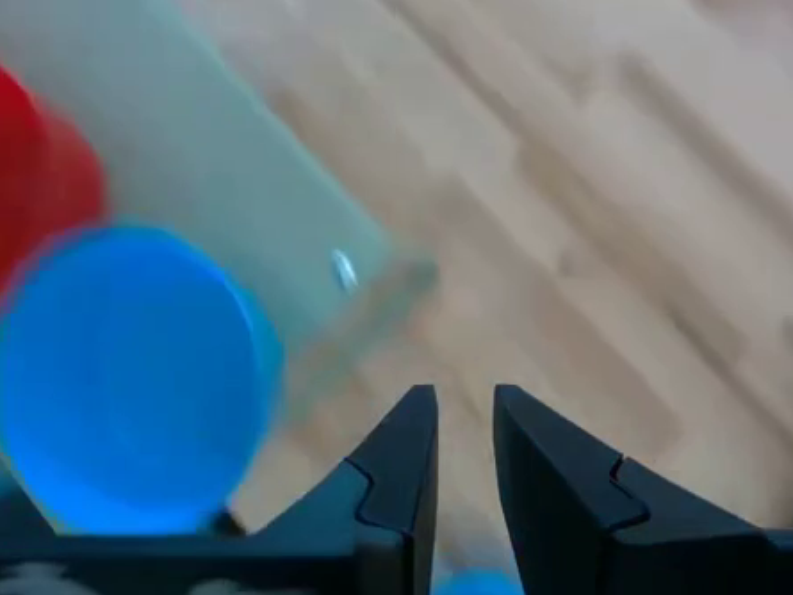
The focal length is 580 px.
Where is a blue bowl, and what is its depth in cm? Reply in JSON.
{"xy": [132, 376], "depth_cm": 26.1}
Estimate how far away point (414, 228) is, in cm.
38.6
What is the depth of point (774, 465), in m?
0.344
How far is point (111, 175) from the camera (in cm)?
27.7
